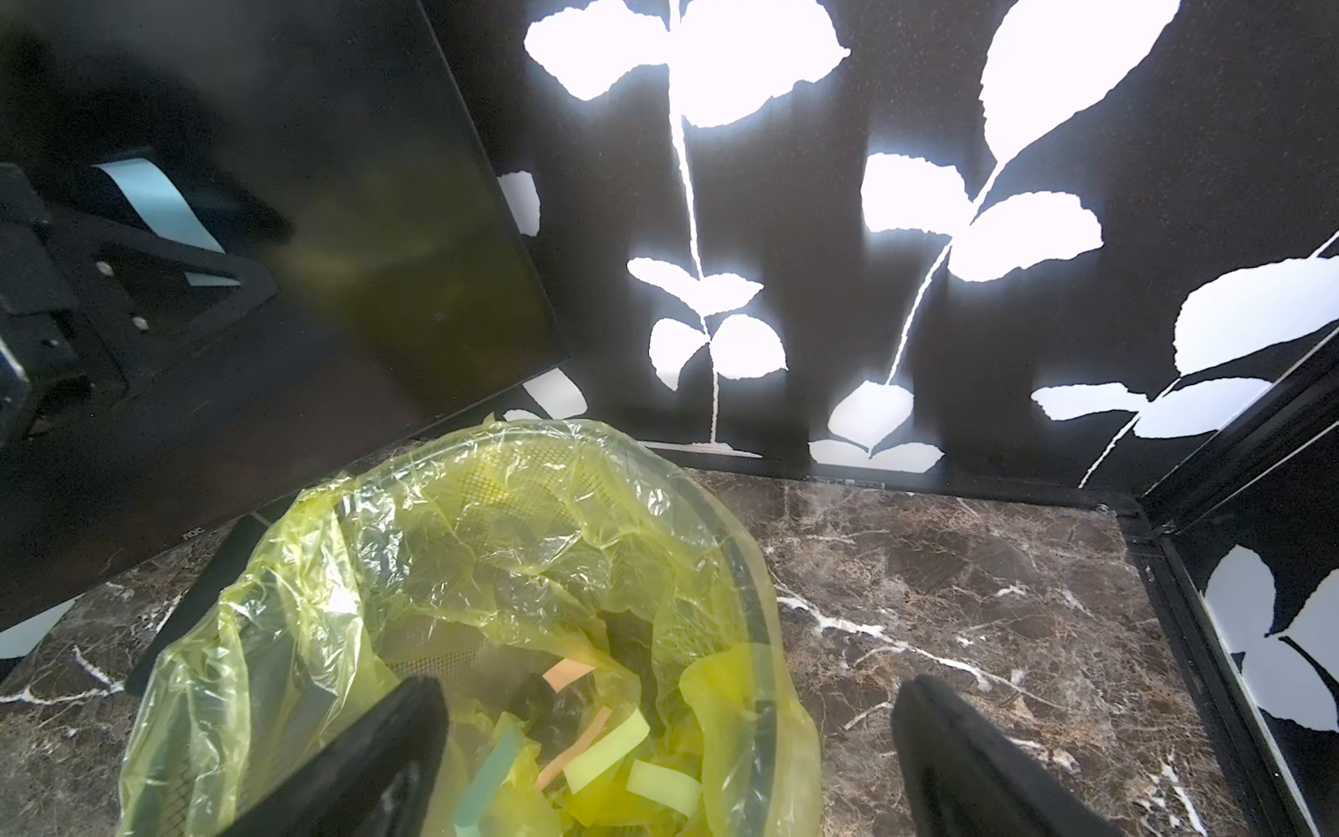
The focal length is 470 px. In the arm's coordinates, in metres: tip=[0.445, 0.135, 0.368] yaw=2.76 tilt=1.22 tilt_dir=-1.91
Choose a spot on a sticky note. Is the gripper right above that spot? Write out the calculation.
Sticky note: at (155, 196)
Spot straight below the gripper: (701, 789)
Offset right in the image ≈ -0.244 m
Offset up in the image ≈ 0.202 m
Image right, in the arm's axes = (cos(yaw), sin(yaw)) = (cos(2.76), sin(2.76)) = (-0.928, 0.372)
Image up, in the arm's axes = (-sin(yaw), cos(yaw)) = (-0.372, -0.928)
Move = offset right * image right + offset up * image up = -0.244 * (-0.928, 0.372) + 0.202 * (-0.372, -0.928) = (0.151, -0.278) m
Goal = tip + move = (0.445, 0.135) + (0.151, -0.278) = (0.596, -0.143) m
Distance to move = sqrt(0.151^2 + (-0.278)^2) = 0.316 m
Lined up (within 0.02 m)? 0.316 >= 0.02, so no
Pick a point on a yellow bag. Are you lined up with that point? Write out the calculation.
Yellow bag: at (508, 564)
Spot straight below the gripper: (701, 789)
Offset right in the image ≈ -0.127 m
Offset up in the image ≈ 0.125 m
Image right, in the arm's axes = (cos(yaw), sin(yaw)) = (cos(2.76), sin(2.76)) = (-0.928, 0.372)
Image up, in the arm's axes = (-sin(yaw), cos(yaw)) = (-0.372, -0.928)
Move = offset right * image right + offset up * image up = -0.127 * (-0.928, 0.372) + 0.125 * (-0.372, -0.928) = (0.071, -0.163) m
Goal = tip + move = (0.445, 0.135) + (0.071, -0.163) = (0.516, -0.028) m
Distance to move = sqrt(0.071^2 + (-0.163)^2) = 0.178 m
Lined up (within 0.02 m)? 0.178 >= 0.02, so no
